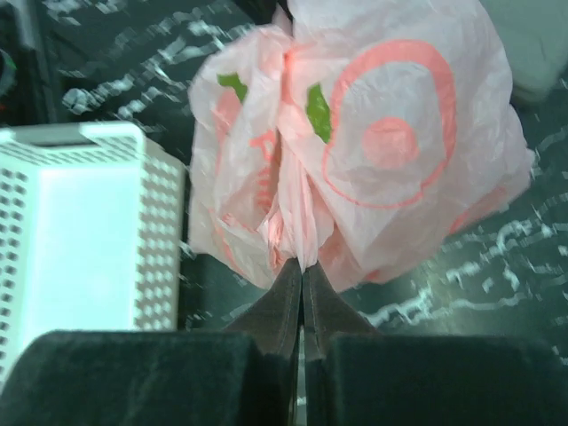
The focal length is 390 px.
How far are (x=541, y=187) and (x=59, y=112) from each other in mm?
523

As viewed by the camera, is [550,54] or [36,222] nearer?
[550,54]

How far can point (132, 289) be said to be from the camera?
1.059ft

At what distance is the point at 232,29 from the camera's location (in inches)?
16.57

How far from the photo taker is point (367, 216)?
139 millimetres

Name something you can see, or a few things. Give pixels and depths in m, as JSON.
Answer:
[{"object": "bunched pink handle", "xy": [299, 213], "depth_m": 0.135}]

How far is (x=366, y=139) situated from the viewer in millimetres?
137

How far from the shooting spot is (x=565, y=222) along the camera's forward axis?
0.310 metres

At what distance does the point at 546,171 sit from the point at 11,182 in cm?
53.8

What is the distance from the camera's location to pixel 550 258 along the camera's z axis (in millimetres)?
310

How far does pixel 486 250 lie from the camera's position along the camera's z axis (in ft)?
1.067

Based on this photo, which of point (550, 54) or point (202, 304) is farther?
point (202, 304)

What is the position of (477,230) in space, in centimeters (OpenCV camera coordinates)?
(17.1, 1.5, 32.9)

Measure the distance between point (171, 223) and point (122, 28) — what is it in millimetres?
251

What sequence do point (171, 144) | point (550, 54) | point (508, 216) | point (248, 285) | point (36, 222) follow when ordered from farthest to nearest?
point (36, 222) → point (171, 144) → point (248, 285) → point (508, 216) → point (550, 54)

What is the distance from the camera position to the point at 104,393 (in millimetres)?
32

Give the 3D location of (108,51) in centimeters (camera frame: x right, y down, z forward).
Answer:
(-20.5, -18.9, 46.3)

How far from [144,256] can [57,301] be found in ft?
0.567
